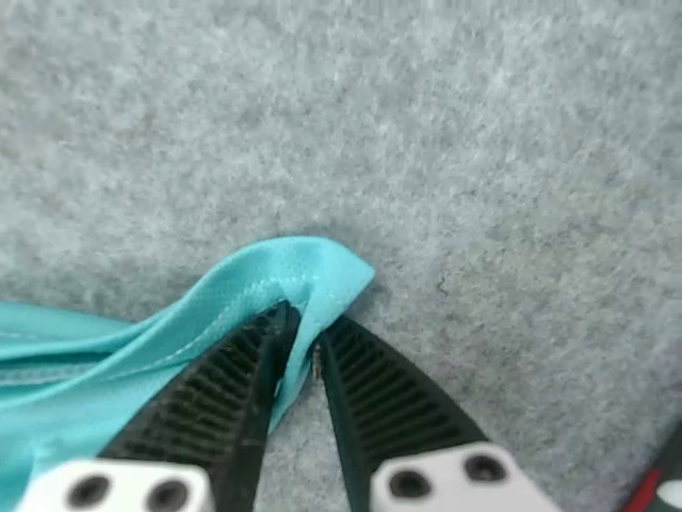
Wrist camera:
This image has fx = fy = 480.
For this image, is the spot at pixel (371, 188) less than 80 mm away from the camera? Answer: No
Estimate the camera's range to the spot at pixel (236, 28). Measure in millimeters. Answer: 104 mm
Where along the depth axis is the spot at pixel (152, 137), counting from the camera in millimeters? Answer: 109 mm
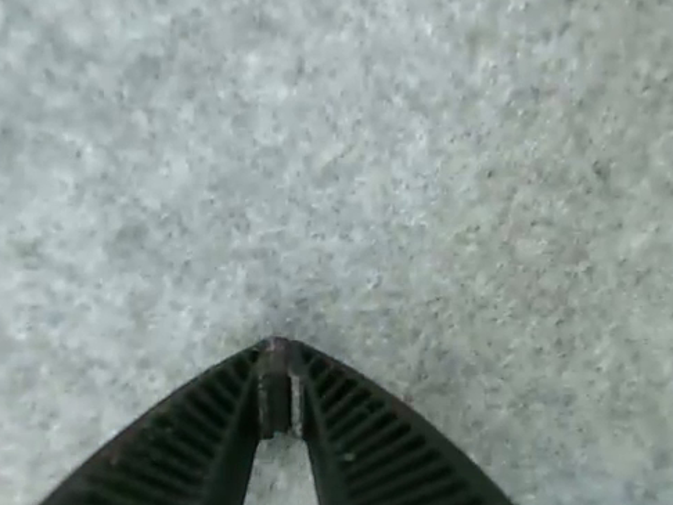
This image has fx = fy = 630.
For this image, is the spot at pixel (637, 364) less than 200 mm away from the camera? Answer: Yes
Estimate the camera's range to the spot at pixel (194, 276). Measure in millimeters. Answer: 115 mm
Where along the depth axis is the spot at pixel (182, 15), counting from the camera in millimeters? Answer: 107 mm
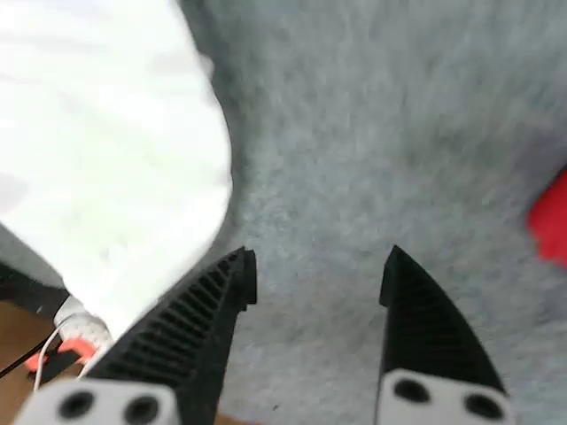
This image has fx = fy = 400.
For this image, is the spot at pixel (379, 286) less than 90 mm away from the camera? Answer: No
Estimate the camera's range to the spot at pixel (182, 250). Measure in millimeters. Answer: 222 mm
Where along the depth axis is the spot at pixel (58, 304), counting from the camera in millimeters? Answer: 270 mm
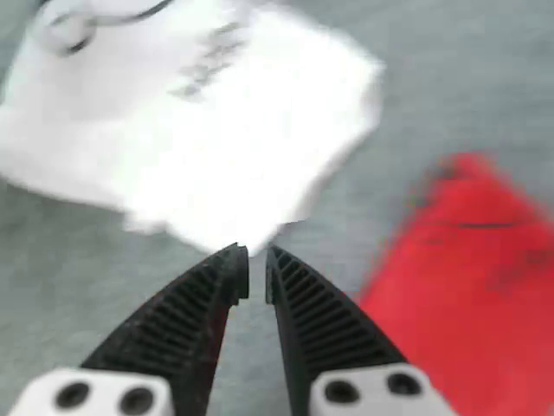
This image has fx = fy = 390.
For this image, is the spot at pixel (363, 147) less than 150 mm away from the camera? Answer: No
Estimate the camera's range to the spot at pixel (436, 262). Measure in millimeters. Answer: 252 mm
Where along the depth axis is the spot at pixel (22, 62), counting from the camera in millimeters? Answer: 214 mm
